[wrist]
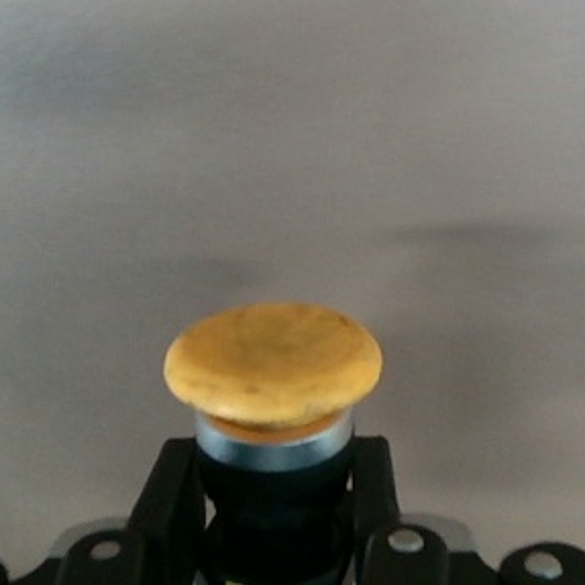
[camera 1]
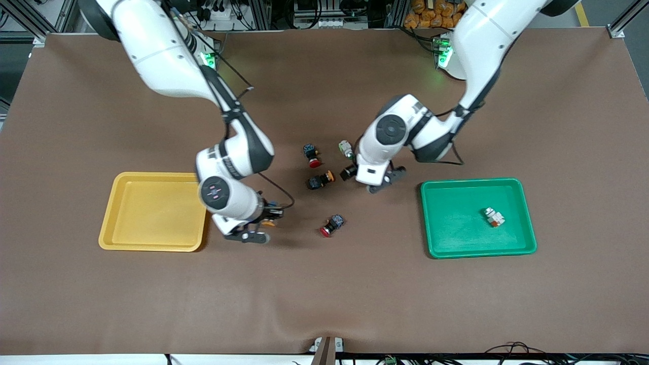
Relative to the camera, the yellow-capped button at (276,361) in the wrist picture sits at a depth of 13.3 cm.
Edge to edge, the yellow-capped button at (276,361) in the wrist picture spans 3.7 cm.
